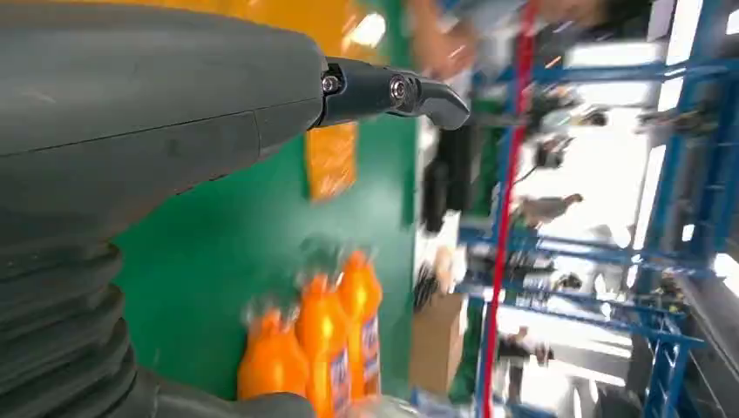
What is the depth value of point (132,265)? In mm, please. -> Point (132,265) has a depth from the camera of 279 mm.
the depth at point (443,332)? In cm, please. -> The estimated depth of point (443,332) from the camera is 92.1 cm.
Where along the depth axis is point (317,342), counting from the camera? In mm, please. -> The estimated depth of point (317,342) from the camera is 444 mm.
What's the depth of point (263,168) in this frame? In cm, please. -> The range from the camera to point (263,168) is 40.4 cm.
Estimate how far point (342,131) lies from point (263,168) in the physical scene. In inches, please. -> The distance separating point (263,168) and point (342,131) is roughly 6.2 in.
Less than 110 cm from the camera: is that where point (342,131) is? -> yes
